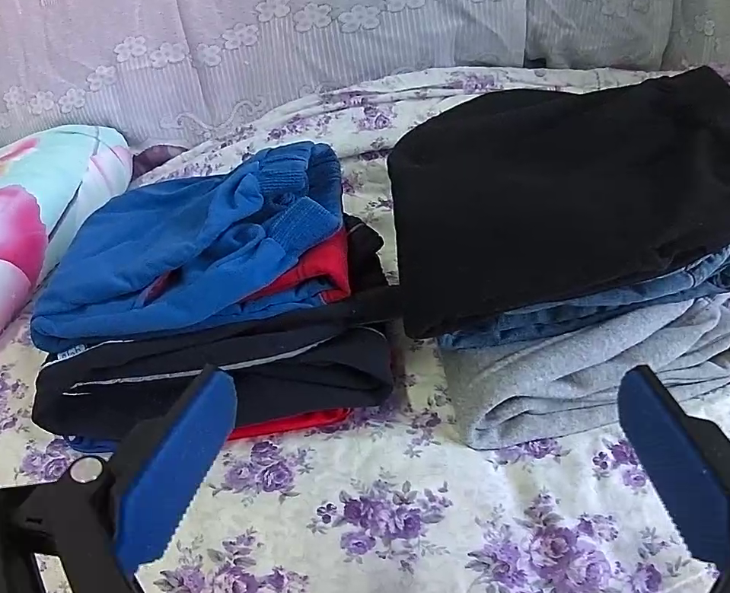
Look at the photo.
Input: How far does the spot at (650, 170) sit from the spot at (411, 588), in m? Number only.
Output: 0.257
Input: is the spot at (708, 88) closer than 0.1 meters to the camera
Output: No
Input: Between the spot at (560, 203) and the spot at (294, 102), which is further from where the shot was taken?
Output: spot at (294, 102)
